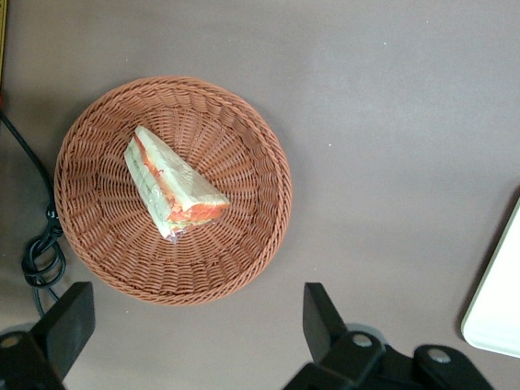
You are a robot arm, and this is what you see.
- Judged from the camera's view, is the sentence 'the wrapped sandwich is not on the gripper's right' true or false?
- True.
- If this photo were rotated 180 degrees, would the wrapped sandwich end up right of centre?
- Yes.
